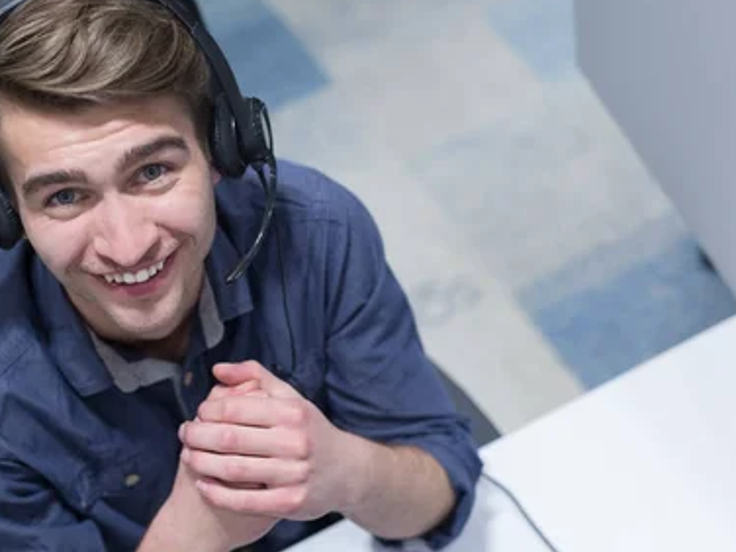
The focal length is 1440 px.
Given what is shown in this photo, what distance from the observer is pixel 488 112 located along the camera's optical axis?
2.58 m

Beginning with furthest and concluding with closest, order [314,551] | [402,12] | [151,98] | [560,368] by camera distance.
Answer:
1. [402,12]
2. [560,368]
3. [314,551]
4. [151,98]

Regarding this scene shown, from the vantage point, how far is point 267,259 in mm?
1252

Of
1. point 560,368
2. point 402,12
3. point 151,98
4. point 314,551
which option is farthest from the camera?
point 402,12

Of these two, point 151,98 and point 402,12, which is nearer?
point 151,98

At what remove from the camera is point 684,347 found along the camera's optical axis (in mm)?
1373

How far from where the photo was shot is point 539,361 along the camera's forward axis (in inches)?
89.0

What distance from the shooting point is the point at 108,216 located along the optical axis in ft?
3.51

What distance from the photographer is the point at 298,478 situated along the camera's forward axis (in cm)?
110

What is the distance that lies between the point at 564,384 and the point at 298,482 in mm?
1180

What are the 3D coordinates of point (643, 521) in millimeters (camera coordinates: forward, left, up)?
(1262, -238, -213)

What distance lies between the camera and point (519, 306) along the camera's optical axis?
2324mm

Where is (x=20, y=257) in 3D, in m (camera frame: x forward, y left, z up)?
(1.21, 0.29, 0.02)

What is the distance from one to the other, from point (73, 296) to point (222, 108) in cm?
22

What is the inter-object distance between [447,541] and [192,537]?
25cm

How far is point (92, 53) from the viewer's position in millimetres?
1024

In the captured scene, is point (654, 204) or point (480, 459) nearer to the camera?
point (480, 459)

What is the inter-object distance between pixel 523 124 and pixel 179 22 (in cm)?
154

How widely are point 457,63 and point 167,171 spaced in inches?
65.0

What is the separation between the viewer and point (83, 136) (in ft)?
3.42

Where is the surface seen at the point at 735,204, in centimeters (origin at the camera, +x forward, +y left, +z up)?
(145, -36, 7)

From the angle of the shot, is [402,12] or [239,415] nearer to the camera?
[239,415]

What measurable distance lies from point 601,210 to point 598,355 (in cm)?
28
